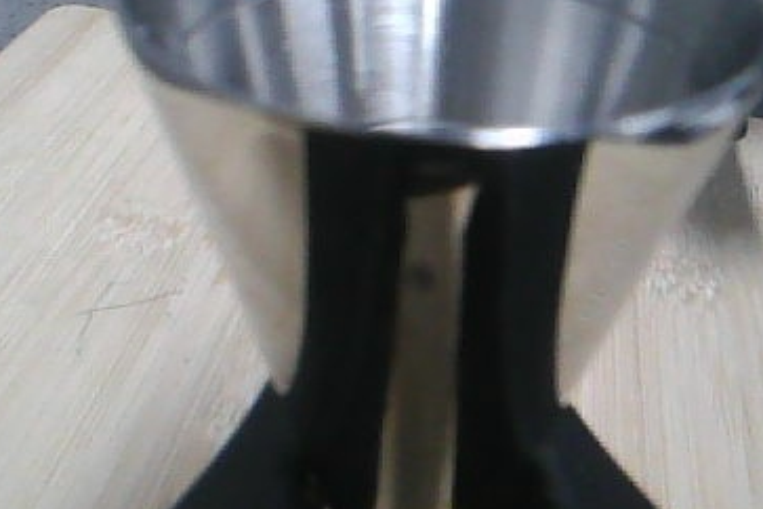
jaw tip to the jigger distance: 4.4 cm
